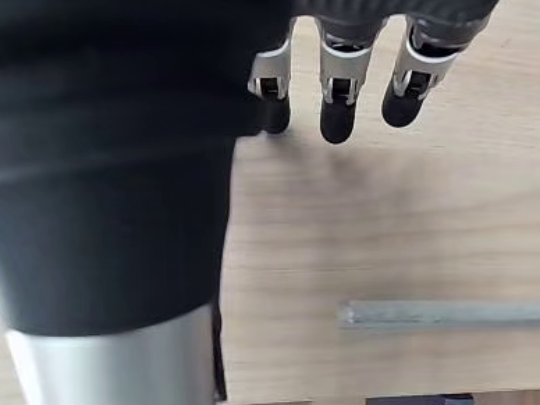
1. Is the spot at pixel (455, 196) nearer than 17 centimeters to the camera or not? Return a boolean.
false
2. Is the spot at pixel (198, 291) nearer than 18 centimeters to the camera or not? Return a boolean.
true
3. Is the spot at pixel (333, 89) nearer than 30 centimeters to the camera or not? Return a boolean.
true
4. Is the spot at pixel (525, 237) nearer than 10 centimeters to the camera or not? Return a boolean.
false
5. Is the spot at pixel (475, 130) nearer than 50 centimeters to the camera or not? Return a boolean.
true
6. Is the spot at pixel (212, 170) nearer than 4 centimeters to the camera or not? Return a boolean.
false
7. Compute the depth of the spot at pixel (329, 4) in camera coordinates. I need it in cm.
9.3 centimeters
